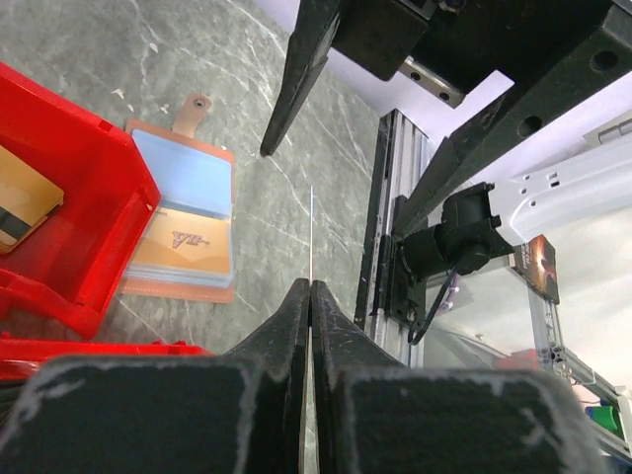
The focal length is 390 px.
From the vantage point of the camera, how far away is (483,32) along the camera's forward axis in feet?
0.544

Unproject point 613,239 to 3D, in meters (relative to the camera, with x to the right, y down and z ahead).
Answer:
(0.834, 0.000, 1.068)

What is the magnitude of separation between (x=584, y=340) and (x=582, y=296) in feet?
1.183

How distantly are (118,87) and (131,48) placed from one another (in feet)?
0.173

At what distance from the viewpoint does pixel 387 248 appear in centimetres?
52.7

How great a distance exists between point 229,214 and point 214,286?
0.073 metres

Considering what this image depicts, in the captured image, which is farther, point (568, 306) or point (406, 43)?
point (568, 306)

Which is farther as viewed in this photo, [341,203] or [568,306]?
[568,306]

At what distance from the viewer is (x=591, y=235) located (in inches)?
42.21

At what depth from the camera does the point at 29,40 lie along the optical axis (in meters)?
0.313

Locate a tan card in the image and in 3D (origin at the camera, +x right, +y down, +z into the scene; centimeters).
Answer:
(183,242), at (-11.0, 0.2, 32.2)

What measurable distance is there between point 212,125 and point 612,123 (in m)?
0.636

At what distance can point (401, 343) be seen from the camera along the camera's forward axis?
483 mm

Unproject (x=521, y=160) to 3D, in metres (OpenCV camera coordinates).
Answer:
(0.397, -0.152, 0.737)

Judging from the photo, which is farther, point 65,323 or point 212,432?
point 65,323

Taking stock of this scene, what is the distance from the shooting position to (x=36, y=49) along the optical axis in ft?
1.030

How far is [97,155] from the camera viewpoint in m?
0.263

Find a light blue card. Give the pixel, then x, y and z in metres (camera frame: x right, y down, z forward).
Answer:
(188,178), at (-0.116, -0.056, 0.352)

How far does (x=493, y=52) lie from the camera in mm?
173

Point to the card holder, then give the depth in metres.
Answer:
(176, 289), 0.313 metres
